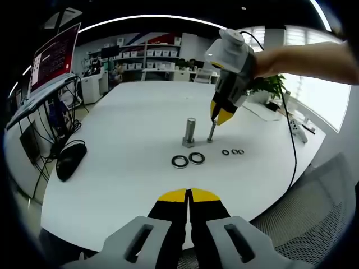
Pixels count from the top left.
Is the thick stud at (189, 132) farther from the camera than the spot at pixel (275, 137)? No
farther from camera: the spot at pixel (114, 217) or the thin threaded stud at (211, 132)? The thin threaded stud at (211, 132)
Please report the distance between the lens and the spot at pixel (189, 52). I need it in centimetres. 434.3 centimetres
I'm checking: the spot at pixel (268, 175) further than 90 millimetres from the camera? Yes
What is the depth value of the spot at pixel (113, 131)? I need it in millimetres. 300 millimetres
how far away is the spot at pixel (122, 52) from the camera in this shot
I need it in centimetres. 368.2 centimetres
